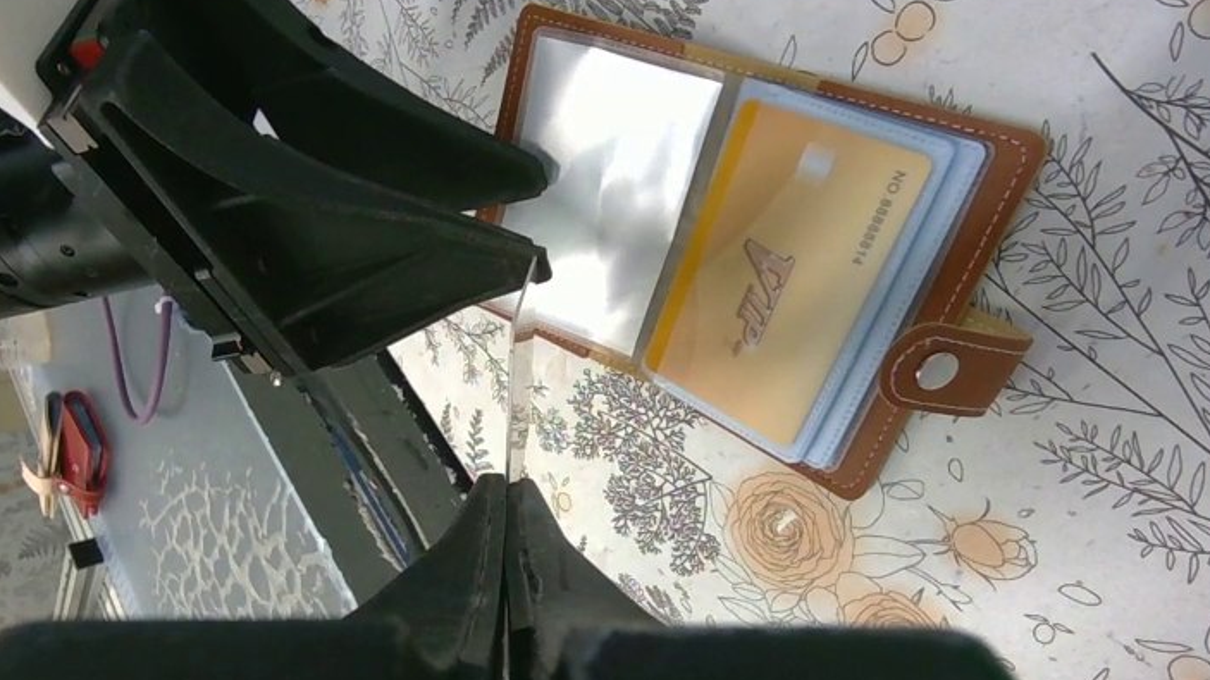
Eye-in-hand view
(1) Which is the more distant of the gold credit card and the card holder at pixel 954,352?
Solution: gold credit card
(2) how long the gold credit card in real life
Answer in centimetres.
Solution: 8.5
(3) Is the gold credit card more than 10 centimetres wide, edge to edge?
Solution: No.
